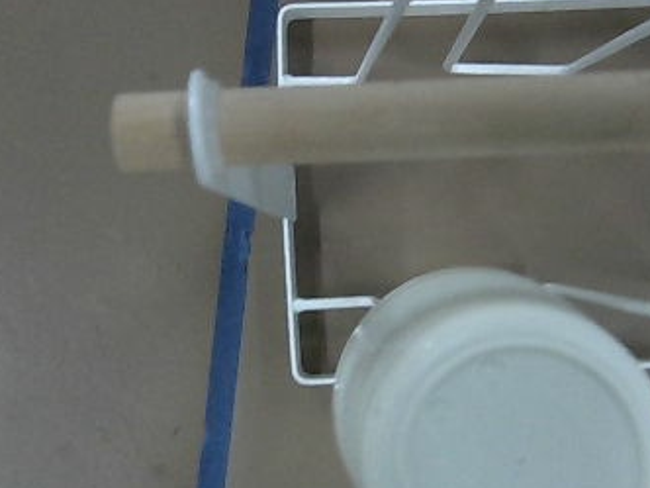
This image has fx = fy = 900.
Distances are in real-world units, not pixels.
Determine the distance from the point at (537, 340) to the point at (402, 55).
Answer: It's about 6.9 inches.
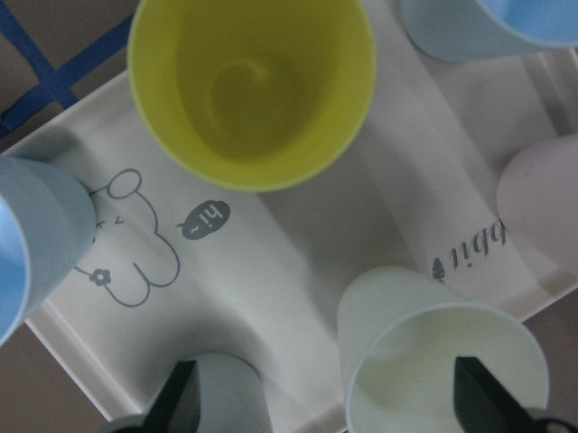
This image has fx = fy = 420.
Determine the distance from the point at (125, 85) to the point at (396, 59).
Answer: It's about 5.2 inches.
